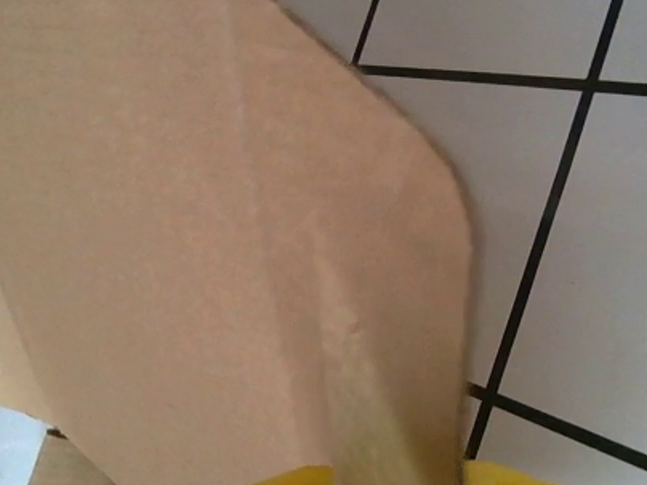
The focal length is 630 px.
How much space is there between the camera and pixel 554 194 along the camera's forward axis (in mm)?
188

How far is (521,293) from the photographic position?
18.7 centimetres

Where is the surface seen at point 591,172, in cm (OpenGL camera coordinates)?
(8.0, 2.1, -18.2)

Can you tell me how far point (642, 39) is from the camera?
0.595 feet

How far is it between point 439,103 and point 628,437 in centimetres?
12.7

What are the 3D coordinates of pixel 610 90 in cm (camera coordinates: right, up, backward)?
(8.6, 4.6, -18.4)

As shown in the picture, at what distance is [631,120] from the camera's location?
0.178 m

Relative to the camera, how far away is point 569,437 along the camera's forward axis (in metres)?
0.168

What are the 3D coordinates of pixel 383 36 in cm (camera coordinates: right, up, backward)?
(2.4, 8.1, -25.0)

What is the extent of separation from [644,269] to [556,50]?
0.256 ft

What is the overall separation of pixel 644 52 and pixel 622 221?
0.052 meters

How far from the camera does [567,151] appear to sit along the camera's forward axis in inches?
7.42

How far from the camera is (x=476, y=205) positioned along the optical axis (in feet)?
0.671

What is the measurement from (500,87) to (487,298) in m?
0.072

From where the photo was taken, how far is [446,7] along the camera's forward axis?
9.16 inches

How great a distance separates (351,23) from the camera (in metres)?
0.263
